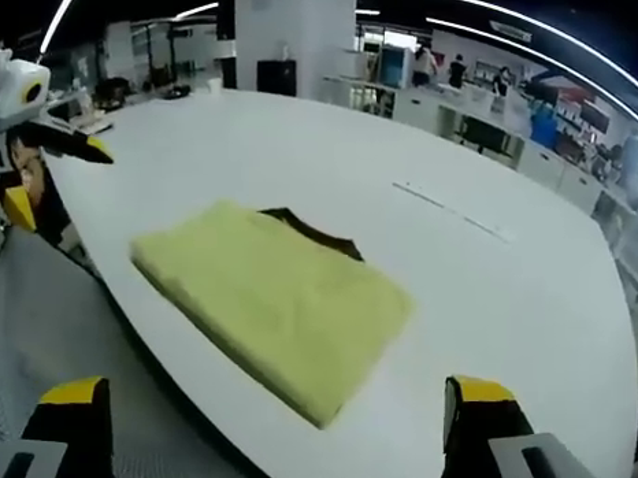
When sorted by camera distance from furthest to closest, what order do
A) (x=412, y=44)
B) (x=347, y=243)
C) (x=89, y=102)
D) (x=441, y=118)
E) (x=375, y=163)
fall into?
(x=412, y=44) → (x=441, y=118) → (x=89, y=102) → (x=375, y=163) → (x=347, y=243)

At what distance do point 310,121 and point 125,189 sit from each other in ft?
2.295

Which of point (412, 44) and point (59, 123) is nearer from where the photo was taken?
point (59, 123)

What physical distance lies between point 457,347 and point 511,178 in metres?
0.800

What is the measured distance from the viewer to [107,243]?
0.395 metres

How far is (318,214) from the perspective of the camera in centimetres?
51.2

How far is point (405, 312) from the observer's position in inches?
13.82

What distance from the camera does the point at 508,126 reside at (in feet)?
6.224

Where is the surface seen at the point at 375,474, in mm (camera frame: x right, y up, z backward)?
(61, -208, -193)

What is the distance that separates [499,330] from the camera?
337 mm

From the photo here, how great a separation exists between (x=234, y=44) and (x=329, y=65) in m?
1.179

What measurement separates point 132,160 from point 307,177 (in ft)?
1.646

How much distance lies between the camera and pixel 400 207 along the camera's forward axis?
22.21 inches

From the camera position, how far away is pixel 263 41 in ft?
8.669

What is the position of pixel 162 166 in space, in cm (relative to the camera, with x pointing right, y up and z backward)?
(-38.7, 19.0, -63.7)

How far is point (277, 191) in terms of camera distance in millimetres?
566

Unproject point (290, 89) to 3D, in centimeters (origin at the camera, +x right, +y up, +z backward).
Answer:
(-24.1, 153.1, -268.4)

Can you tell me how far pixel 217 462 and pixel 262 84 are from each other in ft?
10.170

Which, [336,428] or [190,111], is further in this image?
[190,111]

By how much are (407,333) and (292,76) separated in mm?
2920

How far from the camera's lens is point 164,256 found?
37.8 centimetres

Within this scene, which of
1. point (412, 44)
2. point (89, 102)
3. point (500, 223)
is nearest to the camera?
point (500, 223)
